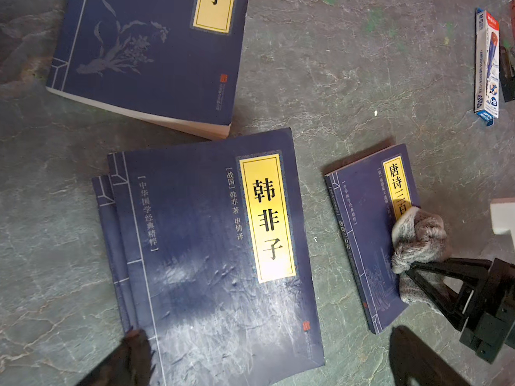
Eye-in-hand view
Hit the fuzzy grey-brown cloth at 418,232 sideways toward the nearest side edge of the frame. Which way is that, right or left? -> Right
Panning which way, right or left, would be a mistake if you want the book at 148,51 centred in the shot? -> Right
